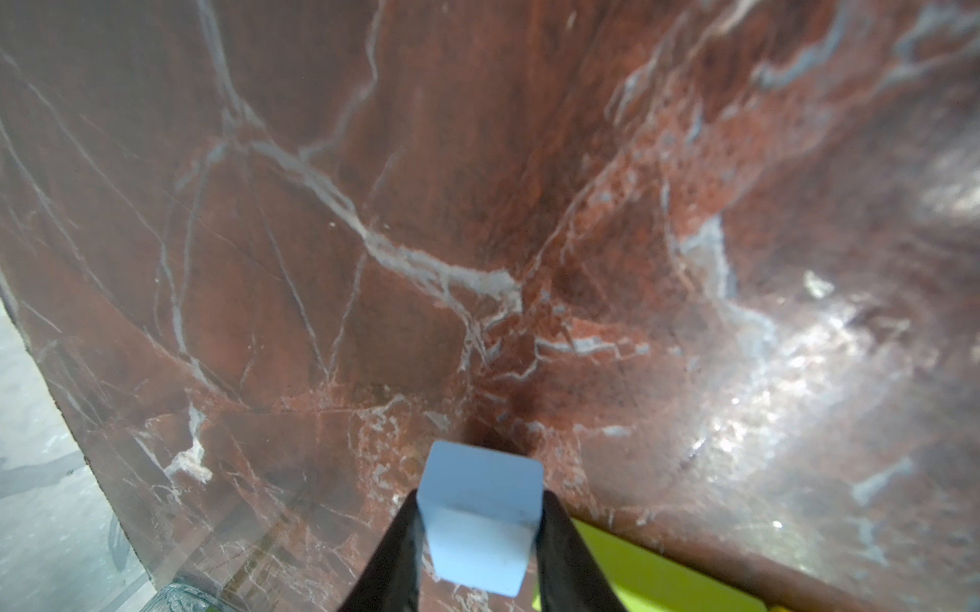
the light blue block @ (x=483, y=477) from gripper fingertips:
2 centimeters
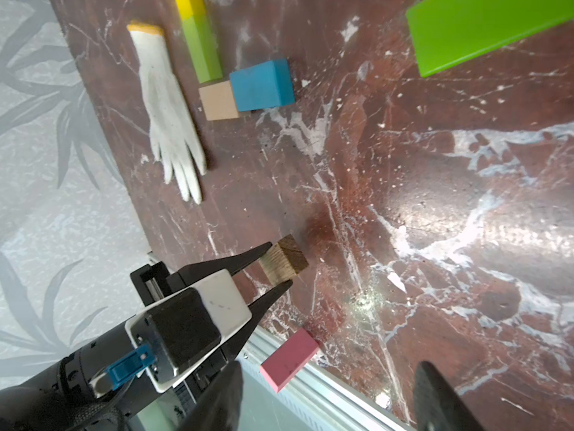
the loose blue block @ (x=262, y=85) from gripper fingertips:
19 centimeters
